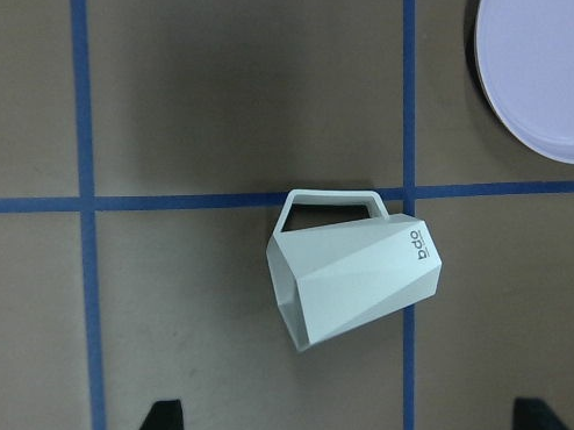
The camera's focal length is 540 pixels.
- Please give distance of the point at [382, 220] from the point at [384, 88]. In cm, please. Roughly is fine. Number only.
= 11
- Please give distance of the point at [74, 293] from the point at [93, 77]. In cm, please. Roughly is fine. Number only.
= 15
- Please give distance of the point at [99, 403] from the point at [5, 2]. In cm, please. Roughly is fine. Number only.
= 28
- Tell me how far into the scene the point at [99, 403] sits, measured from the camera. In cm, please. Roughly is fine. Number only.
= 39
- hey which is further back, the point at [5, 2] or the point at [384, 88]
= point at [384, 88]
- I'd like the distance from the camera to the point at [499, 20]. In cm, please. Roughly is fine. Number only.
= 42
- Give me the depth of the point at [93, 77]. In cm, please. Roughly is fine. Number only.
= 37
- Could you estimate how far the point at [382, 220] is from the camera (cm)? Roughly is fine. Number only.
= 38
